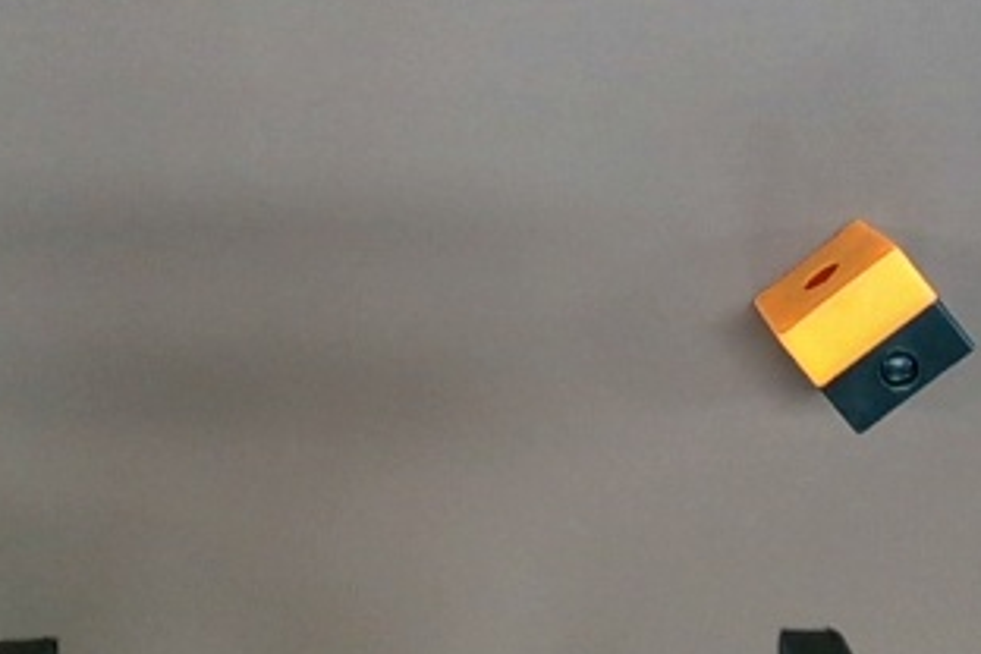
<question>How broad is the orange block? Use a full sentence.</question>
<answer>Edge to edge, the orange block spans 7.2cm.</answer>
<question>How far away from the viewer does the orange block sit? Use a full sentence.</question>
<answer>As far as I can tell, the orange block is 58.1cm from the camera.</answer>
